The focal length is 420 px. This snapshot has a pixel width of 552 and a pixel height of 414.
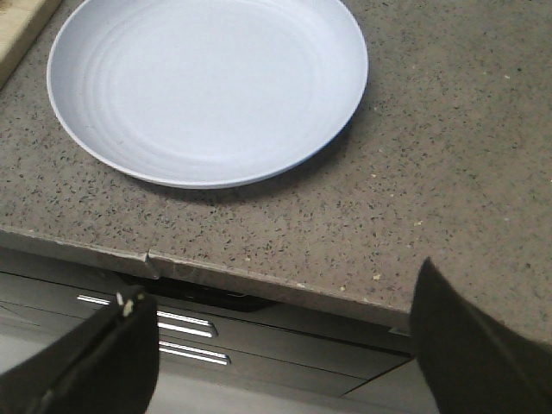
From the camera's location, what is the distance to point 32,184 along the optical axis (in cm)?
28.7

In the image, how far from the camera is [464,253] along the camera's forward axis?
267 millimetres

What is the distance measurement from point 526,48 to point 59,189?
38.1 cm

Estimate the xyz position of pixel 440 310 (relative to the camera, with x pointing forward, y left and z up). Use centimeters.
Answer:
(9.6, -3.8, -2.5)

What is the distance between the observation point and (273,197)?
284 millimetres

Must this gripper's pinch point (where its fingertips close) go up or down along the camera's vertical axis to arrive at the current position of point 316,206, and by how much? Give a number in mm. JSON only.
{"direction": "up", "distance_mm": 26}

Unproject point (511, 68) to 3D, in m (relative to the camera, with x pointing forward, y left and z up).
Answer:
(0.346, -0.193, 0.104)

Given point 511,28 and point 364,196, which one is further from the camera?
point 511,28

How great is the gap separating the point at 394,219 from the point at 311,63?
0.469 feet

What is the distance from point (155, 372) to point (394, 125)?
25.6cm

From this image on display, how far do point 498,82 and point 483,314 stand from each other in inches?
11.91

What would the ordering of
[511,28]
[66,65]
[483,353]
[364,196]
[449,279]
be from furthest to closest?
[511,28], [66,65], [364,196], [449,279], [483,353]

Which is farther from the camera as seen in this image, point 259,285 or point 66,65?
point 66,65

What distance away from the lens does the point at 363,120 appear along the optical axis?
0.318 metres

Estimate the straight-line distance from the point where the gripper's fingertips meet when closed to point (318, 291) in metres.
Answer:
0.141

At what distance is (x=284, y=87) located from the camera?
327 mm

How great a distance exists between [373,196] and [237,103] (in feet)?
0.401

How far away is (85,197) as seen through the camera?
282mm

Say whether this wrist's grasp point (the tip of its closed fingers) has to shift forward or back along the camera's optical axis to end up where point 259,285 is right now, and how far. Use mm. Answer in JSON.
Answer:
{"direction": "forward", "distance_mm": 145}

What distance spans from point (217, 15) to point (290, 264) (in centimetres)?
22.9

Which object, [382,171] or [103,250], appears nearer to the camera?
[103,250]

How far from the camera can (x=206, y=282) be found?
0.276 m

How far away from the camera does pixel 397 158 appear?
0.989ft

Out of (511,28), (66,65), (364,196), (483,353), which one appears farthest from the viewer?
(511,28)

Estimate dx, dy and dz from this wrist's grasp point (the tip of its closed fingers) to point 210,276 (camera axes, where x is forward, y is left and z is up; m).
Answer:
(0.151, 0.043, -0.018)

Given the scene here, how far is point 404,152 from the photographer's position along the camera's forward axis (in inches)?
11.97

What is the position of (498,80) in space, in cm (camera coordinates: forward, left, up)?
(33.9, -17.8, 9.2)
